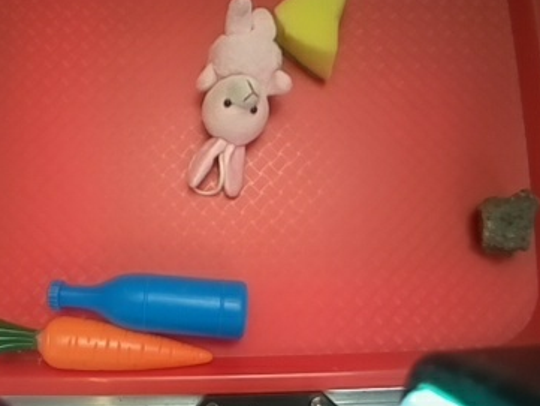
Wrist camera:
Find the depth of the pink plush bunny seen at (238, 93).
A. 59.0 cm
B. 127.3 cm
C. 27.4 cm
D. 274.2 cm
C. 27.4 cm
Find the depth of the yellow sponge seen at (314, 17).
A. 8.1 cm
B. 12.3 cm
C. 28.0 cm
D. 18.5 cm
C. 28.0 cm
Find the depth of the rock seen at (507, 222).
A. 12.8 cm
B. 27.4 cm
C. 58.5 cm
B. 27.4 cm
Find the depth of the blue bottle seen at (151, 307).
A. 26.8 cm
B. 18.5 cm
A. 26.8 cm
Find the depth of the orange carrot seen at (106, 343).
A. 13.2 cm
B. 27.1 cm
B. 27.1 cm
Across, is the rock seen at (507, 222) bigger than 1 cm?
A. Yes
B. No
A. Yes
